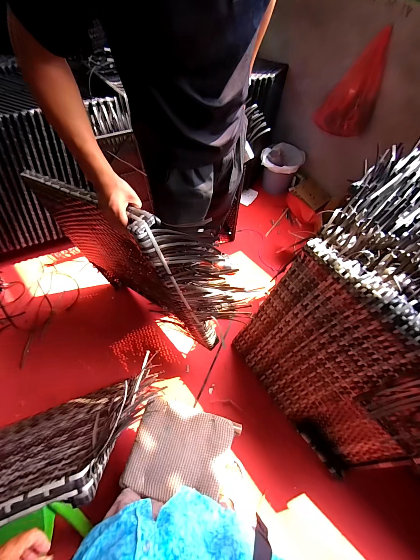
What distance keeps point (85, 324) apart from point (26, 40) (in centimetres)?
115.1

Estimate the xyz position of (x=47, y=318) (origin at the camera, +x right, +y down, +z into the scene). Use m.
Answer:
(-0.862, 0.206, 1.357)

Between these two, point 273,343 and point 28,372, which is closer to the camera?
point 273,343

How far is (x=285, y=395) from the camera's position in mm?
1077

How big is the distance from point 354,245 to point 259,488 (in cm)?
100.4

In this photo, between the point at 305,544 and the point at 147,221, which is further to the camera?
the point at 305,544

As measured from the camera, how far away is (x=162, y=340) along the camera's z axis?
4.235ft

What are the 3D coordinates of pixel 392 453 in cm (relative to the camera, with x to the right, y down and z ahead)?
(61.9, 58.8, 86.6)

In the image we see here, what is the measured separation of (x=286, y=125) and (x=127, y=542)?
1.906 metres

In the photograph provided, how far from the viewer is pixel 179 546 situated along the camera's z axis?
1.056 feet

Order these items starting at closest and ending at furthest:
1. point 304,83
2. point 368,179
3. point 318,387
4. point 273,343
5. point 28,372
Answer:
point 368,179
point 318,387
point 273,343
point 28,372
point 304,83

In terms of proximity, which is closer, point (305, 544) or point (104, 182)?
point (104, 182)

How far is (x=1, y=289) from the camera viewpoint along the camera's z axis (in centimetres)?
141.7

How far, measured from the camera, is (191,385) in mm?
1196

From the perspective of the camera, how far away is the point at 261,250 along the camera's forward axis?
5.050 ft

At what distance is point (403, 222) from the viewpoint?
74.2 centimetres

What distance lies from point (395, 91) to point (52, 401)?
208.2cm

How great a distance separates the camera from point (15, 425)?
103.3cm

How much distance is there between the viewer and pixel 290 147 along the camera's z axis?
161.5 centimetres

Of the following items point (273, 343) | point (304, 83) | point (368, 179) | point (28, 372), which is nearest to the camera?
point (368, 179)

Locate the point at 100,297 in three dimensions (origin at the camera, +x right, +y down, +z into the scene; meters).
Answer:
(-0.606, 0.095, 1.408)

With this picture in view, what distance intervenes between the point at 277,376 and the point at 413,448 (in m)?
0.463

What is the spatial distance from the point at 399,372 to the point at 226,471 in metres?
0.748
